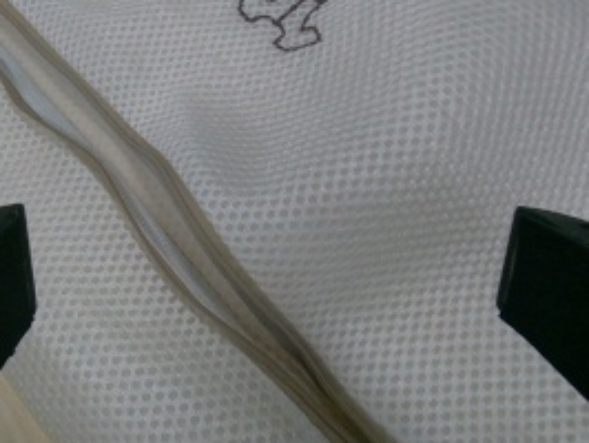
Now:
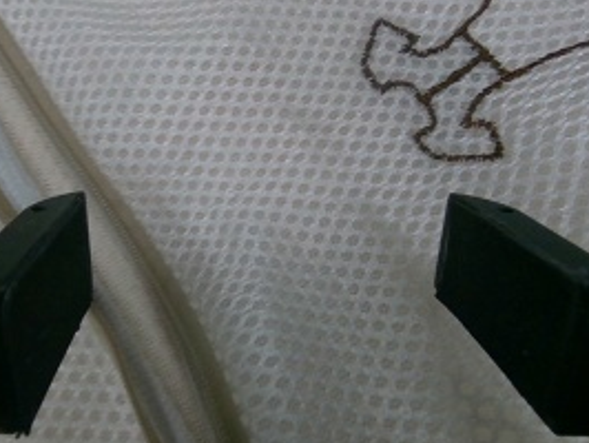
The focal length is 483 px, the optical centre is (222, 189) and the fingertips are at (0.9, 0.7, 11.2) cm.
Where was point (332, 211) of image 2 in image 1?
[229, 87]
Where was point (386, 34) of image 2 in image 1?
out of view
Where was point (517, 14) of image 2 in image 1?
out of view
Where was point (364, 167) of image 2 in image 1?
[245, 61]
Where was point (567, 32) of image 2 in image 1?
out of view
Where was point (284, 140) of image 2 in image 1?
[197, 55]
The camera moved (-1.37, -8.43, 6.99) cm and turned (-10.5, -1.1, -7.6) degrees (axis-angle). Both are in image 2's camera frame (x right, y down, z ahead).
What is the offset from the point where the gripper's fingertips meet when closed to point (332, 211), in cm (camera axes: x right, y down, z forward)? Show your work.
Same point in image 1: (229, 87)
Lens distortion: small
With the camera's turn undone = (229, 87) rotated by (10.5, 1.1, 7.6) degrees = (259, -8)
Disparity in y = -8 - 211 = -219 px
Pixels from centre = -8 - 189 = -197 px
Depth = (focal length · move down - pixels from centre · move ahead) / disparity = (483 · (-8.43) - (-197) · 6.99) / (-219) = (-4071.69 - (-1377.03)) / (-219) = -2694.66 / (-219) = 12.3 cm
Right of the camera = (x - centre x) · depth / focal length = (332 - 222) · 12.3 / 483 = 2.8 cm
Down from the camera = (y - centre y) · depth / focal length = (211 - 189) · 12.3 / 483 = 0.6 cm
Offset = (right, down, depth) - fingertips = (2.8, 0.6, 12.3) - (0.9, 0.7, 11.2) = (1.9, -0.1, 1.1) cm
Between the fingers? maybe
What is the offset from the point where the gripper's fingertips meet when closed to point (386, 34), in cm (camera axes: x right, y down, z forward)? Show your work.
Same point in image 1: out of view, so can't triangulate
Depth ≈ 13.2 cm
Right of the camera = (x - centre x) · depth / focal length = (386 - 222) · 13.2 / 483 = 4.5 cm
Down from the camera = (y - centre y) · depth / focal length = (34 - 189) · 13.2 / 483 = -4.2 cm
Offset = (right, down, depth) - fingertips = (4.5, -4.2, 13.2) - (0.9, 0.7, 11.2) = (3.6, -4.9, 2.0) cm
Between the fingers? no
